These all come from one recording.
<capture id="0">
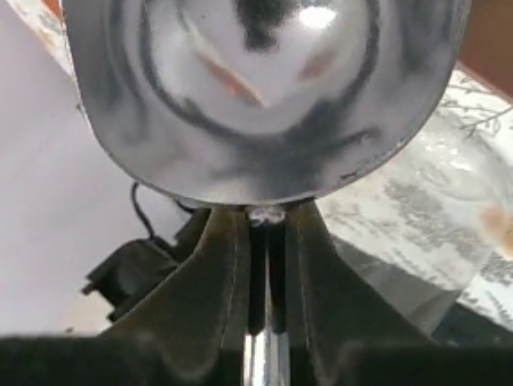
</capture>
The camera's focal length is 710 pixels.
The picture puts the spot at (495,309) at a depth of 385 millimeters.
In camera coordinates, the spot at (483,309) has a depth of 399 millimeters.
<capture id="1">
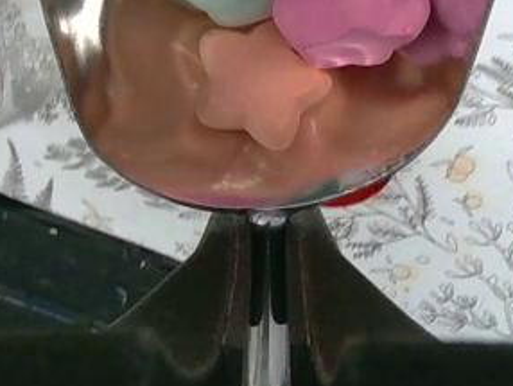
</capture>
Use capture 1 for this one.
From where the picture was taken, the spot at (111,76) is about 103 millimeters away.
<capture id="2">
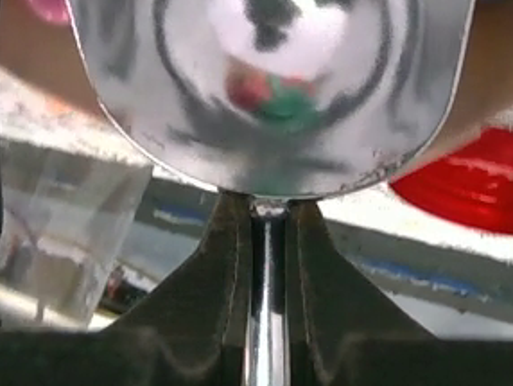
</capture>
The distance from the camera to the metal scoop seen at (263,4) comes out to 108 millimeters.
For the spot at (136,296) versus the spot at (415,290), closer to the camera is the spot at (415,290).
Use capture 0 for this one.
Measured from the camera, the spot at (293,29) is 94 millimeters away.
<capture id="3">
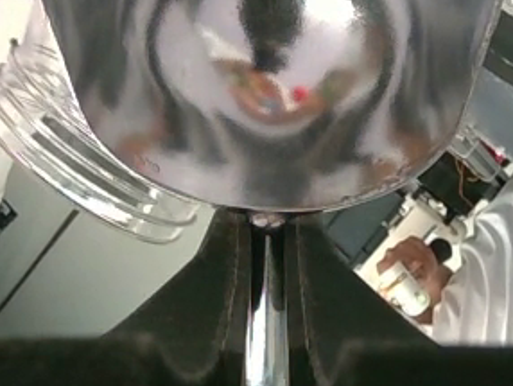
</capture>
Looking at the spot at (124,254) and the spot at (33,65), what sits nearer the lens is the spot at (33,65).
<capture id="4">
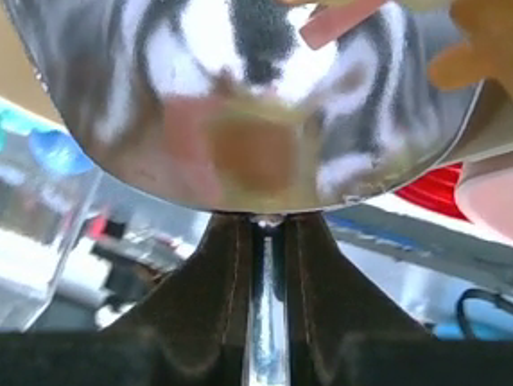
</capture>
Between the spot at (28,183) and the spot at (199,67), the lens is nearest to the spot at (199,67).
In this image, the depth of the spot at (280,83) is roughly 104 millimeters.
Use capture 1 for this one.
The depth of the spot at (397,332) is 79 millimeters.
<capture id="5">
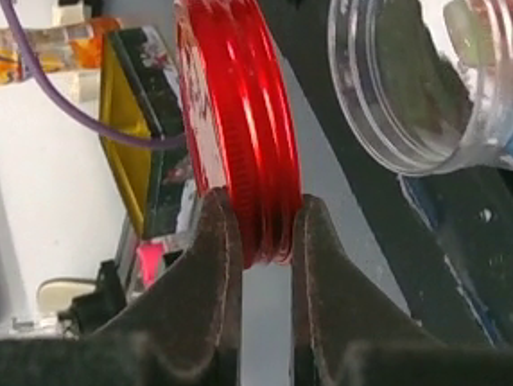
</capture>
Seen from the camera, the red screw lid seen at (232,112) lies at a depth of 129 millimeters.
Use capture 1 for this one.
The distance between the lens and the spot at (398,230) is 334 millimeters.
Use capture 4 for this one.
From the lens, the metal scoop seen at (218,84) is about 105 millimeters away.
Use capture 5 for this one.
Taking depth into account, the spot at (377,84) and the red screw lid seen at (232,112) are 65 millimeters apart.
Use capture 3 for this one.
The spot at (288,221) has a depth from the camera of 121 millimeters.
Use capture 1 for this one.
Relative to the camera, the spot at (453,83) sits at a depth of 104 millimeters.
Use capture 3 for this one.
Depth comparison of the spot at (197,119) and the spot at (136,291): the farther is the spot at (136,291).
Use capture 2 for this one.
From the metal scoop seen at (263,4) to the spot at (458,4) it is 30 millimeters.
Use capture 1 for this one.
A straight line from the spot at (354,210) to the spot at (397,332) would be 256 millimeters long.
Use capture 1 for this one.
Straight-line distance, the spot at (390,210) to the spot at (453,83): 228 millimeters.
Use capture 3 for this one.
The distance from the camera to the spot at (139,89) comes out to 99 millimeters.
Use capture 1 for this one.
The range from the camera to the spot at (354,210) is 333 millimeters.
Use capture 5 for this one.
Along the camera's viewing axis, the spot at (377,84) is 181 millimeters out.
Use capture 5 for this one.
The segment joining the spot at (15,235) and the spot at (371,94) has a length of 2307 millimeters.
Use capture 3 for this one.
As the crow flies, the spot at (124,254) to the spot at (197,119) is 3343 millimeters.
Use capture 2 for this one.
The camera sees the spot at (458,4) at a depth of 98 millimeters.
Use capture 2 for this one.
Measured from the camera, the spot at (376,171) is 118 millimeters away.
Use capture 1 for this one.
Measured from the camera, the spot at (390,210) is 329 millimeters away.
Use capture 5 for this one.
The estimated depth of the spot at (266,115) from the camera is 129 millimeters.
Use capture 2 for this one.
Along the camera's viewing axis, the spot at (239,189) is 122 millimeters out.
